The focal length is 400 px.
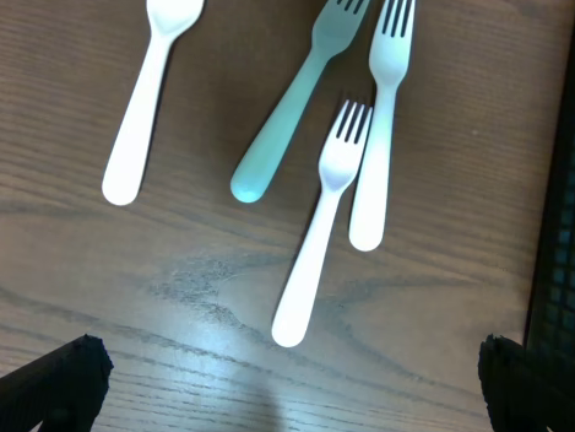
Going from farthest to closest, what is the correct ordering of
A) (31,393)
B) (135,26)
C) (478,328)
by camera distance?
1. (478,328)
2. (135,26)
3. (31,393)

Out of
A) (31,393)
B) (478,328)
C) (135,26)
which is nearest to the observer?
(31,393)

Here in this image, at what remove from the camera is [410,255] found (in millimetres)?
265

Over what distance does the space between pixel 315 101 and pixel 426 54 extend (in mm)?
79

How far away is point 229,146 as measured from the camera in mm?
255

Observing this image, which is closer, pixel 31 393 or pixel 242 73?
pixel 31 393

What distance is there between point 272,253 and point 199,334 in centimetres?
7.1

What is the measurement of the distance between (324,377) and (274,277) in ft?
0.248

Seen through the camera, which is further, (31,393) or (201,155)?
(201,155)

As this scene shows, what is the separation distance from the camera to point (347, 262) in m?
0.262

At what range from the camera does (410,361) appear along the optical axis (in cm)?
26.8

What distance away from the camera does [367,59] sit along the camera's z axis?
25.7 centimetres

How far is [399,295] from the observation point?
265 mm

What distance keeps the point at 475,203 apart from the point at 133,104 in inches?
9.07

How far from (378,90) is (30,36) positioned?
0.220 m

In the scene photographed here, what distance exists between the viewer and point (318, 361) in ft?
0.867

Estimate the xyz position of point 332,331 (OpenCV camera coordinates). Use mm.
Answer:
(30, 77, 264)

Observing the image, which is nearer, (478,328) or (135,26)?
(135,26)

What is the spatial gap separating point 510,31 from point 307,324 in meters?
0.237

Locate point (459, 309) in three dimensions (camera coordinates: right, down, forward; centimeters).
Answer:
(11.6, 6.4, 26.8)

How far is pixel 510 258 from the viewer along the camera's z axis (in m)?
0.269

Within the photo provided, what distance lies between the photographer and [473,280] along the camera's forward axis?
0.268m

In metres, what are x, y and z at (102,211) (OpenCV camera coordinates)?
(-0.117, -0.003, 0.252)
